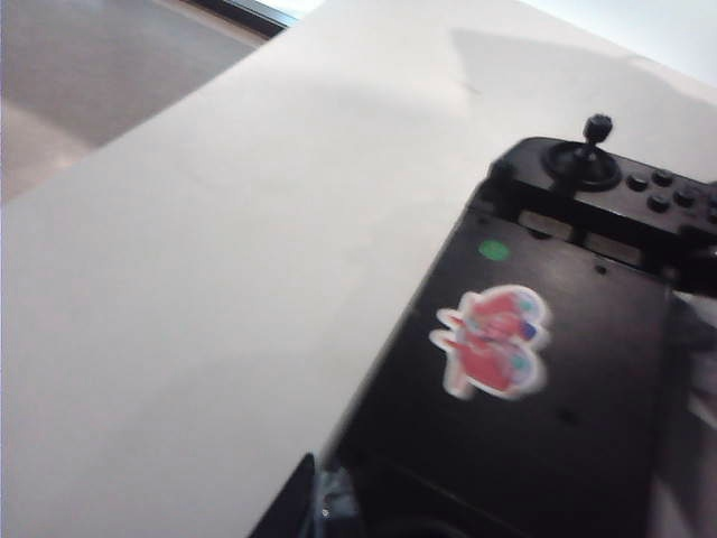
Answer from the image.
- Does moving the remote control to the image centre require decreasing its x-coordinate?
- Yes.
- Going to the remote control and then back again, does the gripper move rightward first, in the camera's view?
- Yes.
